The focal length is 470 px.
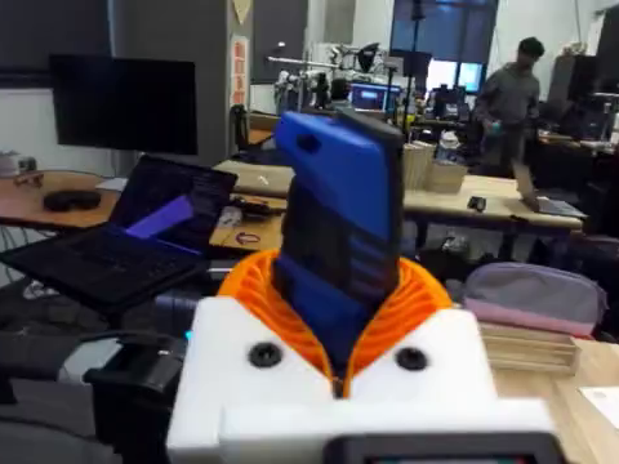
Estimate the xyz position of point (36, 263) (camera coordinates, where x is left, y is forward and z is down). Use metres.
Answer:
(0.524, 0.930, 0.061)

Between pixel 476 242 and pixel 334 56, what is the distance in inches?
125.70

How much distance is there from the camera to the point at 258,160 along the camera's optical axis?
2.50 meters

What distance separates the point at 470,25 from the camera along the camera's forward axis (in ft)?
17.92

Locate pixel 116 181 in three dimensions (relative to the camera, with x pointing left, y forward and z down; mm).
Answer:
(768, 1913, -204)

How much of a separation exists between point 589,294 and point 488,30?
18.272 feet

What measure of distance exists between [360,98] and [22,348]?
13.159 ft

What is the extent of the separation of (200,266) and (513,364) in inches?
23.56

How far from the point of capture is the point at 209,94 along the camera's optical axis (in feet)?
10.18

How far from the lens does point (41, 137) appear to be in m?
2.20

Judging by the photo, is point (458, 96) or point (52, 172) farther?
point (458, 96)

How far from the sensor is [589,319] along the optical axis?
0.77 meters

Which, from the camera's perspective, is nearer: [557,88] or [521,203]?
[521,203]

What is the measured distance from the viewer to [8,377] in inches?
14.31

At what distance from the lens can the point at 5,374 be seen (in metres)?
0.36

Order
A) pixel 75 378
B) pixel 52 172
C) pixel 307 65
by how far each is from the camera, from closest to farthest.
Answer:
pixel 75 378 → pixel 52 172 → pixel 307 65

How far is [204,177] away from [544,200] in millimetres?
1766

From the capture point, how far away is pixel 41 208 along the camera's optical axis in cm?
158.7

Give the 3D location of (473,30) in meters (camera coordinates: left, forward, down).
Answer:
(-1.946, 5.476, -2.393)

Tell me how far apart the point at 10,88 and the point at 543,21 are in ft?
18.18

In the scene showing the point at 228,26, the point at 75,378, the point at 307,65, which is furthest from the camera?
the point at 307,65

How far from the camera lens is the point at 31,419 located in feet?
1.23

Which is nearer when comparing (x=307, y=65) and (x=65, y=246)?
(x=65, y=246)
